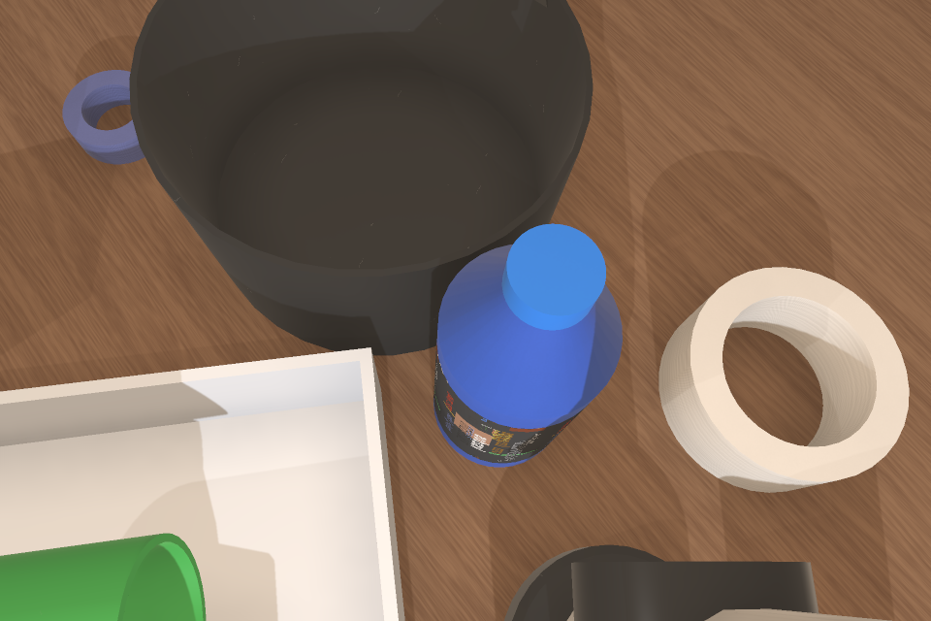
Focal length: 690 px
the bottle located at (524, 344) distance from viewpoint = 22.3cm
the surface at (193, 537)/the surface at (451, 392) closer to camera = the surface at (451, 392)
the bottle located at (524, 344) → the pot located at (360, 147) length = 23.6cm
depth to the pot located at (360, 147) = 41.5cm
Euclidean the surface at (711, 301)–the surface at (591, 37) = 21.6cm
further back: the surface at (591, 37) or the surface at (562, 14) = the surface at (591, 37)
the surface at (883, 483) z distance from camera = 36.5cm
